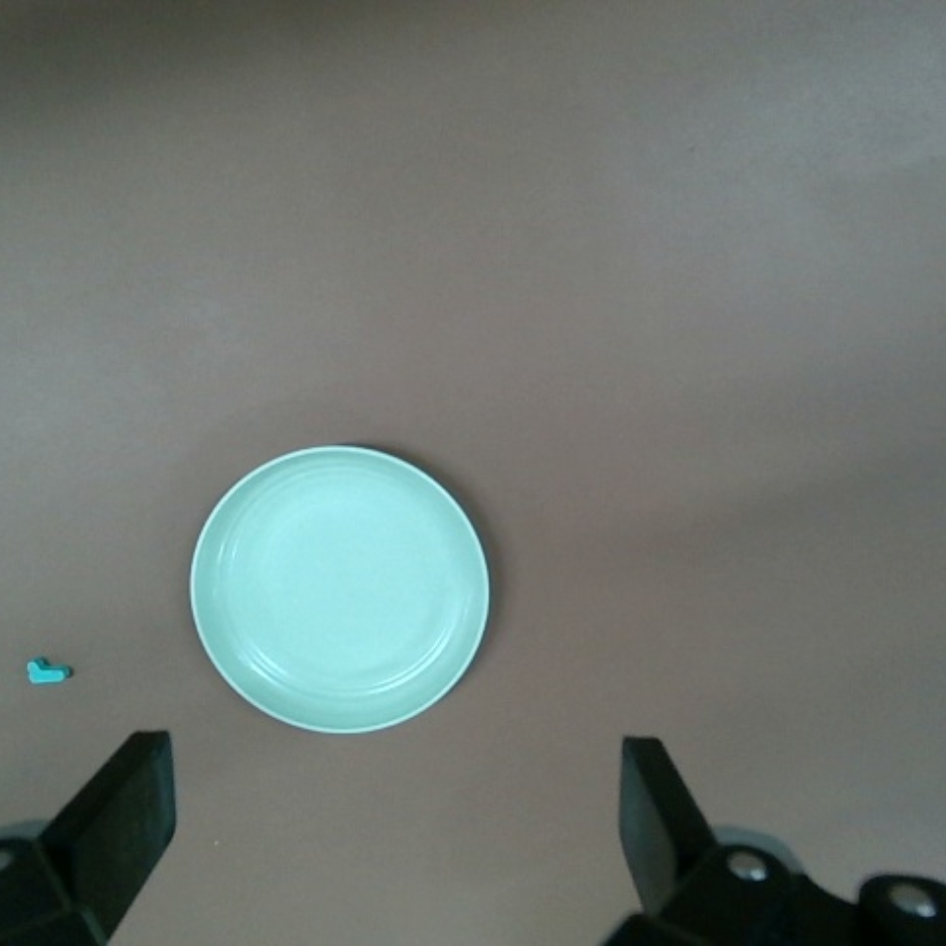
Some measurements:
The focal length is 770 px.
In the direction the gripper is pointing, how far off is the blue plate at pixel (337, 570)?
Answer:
36 centimetres
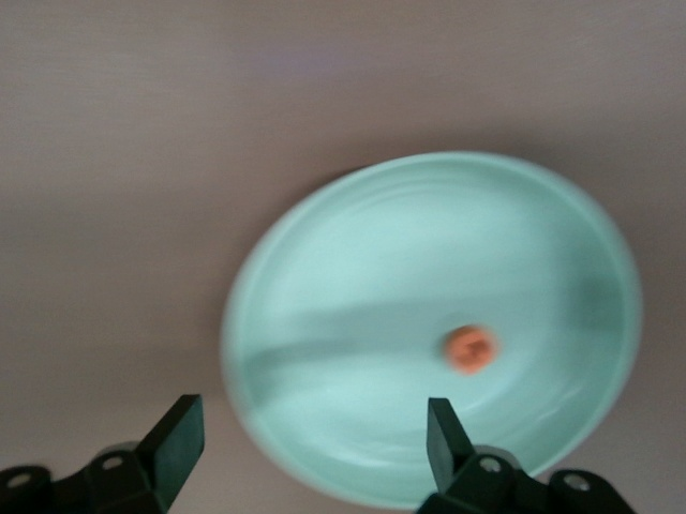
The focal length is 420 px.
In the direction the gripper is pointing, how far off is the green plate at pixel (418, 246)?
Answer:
5 centimetres
